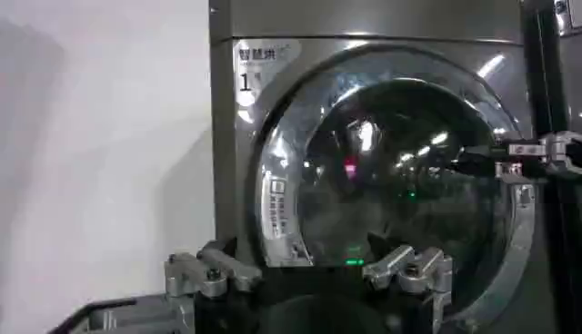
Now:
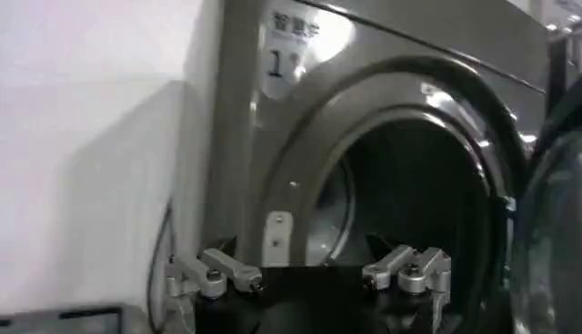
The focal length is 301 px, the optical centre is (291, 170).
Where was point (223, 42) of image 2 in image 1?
[212, 77]
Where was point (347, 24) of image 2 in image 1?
[295, 42]
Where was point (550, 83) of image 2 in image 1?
[526, 34]
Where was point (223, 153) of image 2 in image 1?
[220, 149]
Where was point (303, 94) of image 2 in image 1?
[267, 97]
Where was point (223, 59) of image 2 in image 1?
[213, 88]
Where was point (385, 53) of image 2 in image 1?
[328, 54]
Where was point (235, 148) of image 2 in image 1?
[227, 143]
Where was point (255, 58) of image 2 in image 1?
[231, 82]
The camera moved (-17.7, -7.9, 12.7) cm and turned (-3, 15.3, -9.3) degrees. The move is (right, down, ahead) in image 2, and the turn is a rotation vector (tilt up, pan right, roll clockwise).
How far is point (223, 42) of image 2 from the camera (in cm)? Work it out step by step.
In image 1: (212, 77)
Lens distortion: small
With the camera's turn undone = (212, 77) rotated by (3, -15.3, 9.3) degrees = (136, 28)
Parallax in x = 136 − 223 = -87 px
Pixels from centre = 136 − 291 = -155 px
Depth = (focal length × move right − pixels from centre × move ahead) / parallax = (301 × (-17.7) − (-155) × 12.7) / (-87) = (-5327.7 − (-1968.5)) / (-87) = -3359.2 / (-87) = 38.6 cm
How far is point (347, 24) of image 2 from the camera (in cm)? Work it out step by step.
In image 1: (295, 42)
Lens distortion: small
With the camera's turn undone = (295, 42) rotated by (3, -15.3, 9.3) degrees = (236, 15)
Parallax in x = 236 − 347 = -111 px
Pixels from centre = 236 − 291 = -55 px
Depth = (focal length × move right − pixels from centre × move ahead) / parallax = (301 × (-17.7) − (-55) × 12.7) / (-111) = (-5327.7 − (-698.5)) / (-111) = -4629.2 / (-111) = 41.7 cm
